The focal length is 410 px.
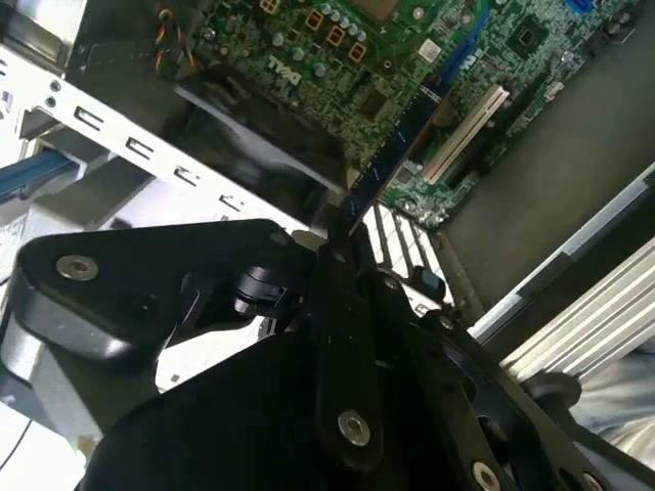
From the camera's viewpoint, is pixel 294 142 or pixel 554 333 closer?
pixel 294 142

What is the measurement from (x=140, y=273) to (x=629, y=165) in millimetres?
255

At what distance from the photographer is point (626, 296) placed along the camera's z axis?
41.3 centimetres

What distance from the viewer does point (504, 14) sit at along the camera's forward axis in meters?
0.28

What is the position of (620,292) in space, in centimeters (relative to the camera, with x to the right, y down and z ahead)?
(30.2, 4.9, 41.1)

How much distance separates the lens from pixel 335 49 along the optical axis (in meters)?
0.29

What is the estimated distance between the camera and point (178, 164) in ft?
0.57

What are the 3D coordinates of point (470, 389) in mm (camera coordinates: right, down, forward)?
(35, 35, 97)

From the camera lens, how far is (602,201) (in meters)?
0.23

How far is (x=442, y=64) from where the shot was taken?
0.974 feet

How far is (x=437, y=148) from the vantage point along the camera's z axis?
326 millimetres

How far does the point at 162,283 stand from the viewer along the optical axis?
0.08 m

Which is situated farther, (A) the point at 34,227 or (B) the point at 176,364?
(B) the point at 176,364

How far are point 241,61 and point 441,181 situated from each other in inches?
7.28

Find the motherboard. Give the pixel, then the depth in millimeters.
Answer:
[338,61], 297 millimeters

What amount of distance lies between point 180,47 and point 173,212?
0.499 feet

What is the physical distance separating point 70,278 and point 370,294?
73 mm
